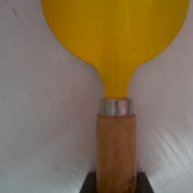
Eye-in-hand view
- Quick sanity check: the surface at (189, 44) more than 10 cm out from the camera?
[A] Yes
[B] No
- B
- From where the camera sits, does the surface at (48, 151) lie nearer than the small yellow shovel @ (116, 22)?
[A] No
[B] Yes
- A
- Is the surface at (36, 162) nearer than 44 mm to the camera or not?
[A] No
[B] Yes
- A
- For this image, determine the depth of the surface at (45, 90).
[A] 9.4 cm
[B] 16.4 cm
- A
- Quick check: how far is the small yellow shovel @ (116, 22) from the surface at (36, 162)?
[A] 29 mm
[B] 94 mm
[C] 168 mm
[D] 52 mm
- B
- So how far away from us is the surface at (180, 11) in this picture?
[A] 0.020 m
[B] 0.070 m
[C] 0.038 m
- B
